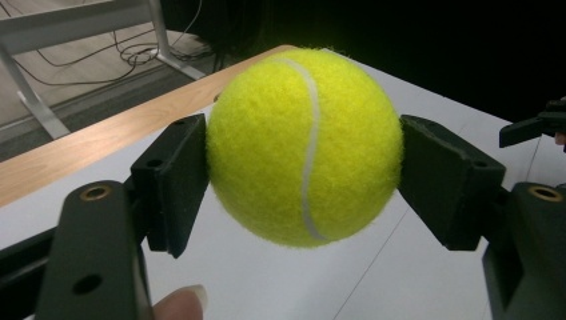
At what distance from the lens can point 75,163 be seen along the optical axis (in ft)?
1.17

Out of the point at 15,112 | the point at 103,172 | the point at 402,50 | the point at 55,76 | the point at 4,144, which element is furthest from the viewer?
the point at 55,76

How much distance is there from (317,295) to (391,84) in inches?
16.05

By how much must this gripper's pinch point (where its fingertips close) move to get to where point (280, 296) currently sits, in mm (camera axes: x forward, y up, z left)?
(130, -117, 6)

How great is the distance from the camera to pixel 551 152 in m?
0.40

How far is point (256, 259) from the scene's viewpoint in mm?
259

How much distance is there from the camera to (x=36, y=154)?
364 millimetres

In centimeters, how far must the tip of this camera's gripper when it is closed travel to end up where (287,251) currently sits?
18.3

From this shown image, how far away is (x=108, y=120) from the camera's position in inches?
16.53

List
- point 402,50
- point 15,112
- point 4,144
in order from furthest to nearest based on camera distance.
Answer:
1. point 15,112
2. point 4,144
3. point 402,50

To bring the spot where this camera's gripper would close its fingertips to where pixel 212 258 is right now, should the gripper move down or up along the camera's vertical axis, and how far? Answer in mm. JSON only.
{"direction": "down", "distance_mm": 91}

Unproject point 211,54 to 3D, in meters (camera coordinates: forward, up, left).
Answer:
(2.149, 0.792, 0.532)

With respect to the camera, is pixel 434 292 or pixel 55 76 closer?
pixel 434 292

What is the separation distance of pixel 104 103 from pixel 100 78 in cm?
29.5

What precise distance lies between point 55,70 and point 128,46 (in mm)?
525

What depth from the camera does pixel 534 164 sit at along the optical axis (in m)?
0.38

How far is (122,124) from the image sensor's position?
416mm

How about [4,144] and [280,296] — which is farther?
[4,144]

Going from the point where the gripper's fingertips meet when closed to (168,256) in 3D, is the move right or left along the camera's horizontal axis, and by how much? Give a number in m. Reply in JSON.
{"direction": "left", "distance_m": 0.105}

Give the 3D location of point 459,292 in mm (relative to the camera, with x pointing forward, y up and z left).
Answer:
(252, -116, -155)

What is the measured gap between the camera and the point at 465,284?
0.26 meters

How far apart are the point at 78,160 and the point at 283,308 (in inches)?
12.25

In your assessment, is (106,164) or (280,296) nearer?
(280,296)

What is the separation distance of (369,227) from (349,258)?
43 mm

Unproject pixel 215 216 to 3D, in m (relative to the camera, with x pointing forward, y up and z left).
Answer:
(0.288, -0.056, 0.067)

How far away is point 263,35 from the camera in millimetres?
1612

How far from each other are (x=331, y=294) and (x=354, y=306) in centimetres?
2.0
